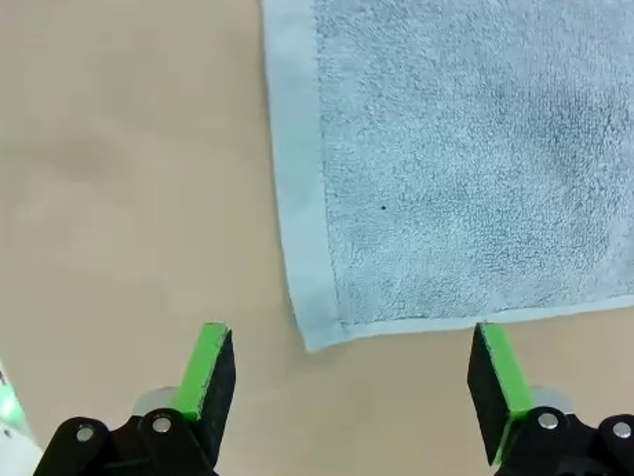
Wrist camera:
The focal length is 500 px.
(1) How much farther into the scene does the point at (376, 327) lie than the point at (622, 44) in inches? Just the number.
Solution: 2.0
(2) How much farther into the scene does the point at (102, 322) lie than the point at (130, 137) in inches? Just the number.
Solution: 1.3
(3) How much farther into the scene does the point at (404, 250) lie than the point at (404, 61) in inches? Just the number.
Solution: 1.0
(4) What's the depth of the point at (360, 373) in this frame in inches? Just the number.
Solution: 8.4
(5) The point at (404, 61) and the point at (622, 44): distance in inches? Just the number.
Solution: 3.4
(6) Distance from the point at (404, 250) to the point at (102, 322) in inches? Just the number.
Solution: 5.5
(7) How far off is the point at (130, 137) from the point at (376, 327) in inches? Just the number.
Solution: 4.9
